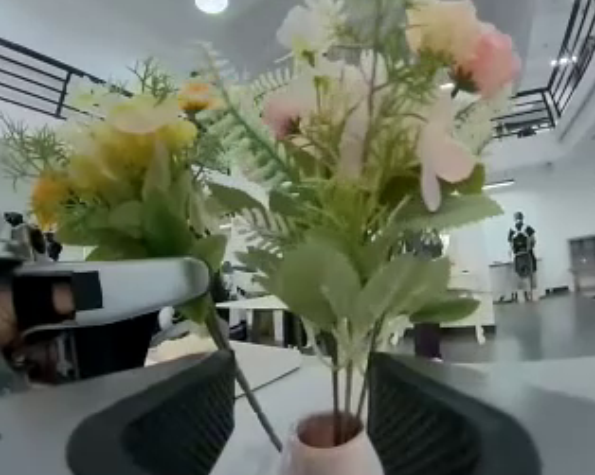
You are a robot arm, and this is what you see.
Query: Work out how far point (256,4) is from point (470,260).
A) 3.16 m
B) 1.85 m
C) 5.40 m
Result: C
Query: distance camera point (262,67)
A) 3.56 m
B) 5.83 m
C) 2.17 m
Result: B
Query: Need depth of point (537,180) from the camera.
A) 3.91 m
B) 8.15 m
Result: A
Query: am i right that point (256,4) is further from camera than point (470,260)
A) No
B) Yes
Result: B
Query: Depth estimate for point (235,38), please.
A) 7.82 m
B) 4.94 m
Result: B
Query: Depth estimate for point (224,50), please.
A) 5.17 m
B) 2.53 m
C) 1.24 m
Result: A
